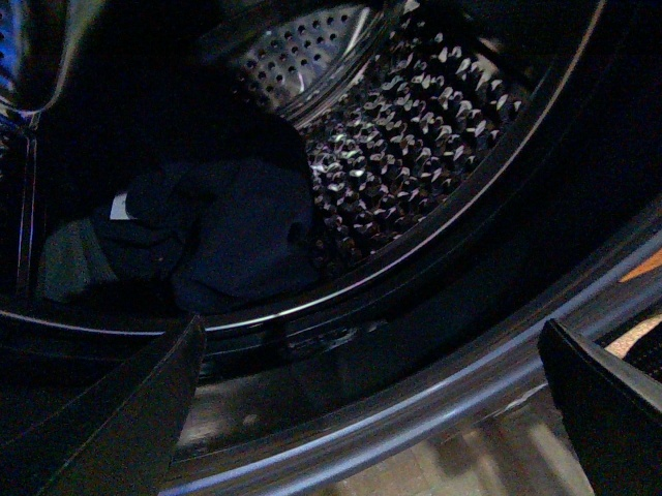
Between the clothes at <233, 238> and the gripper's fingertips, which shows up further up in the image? The clothes at <233, 238>
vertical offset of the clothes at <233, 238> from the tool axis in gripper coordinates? Down 7.3 centimeters
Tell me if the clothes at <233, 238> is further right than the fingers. No
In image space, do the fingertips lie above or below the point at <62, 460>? Above
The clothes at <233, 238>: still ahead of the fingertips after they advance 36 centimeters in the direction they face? No
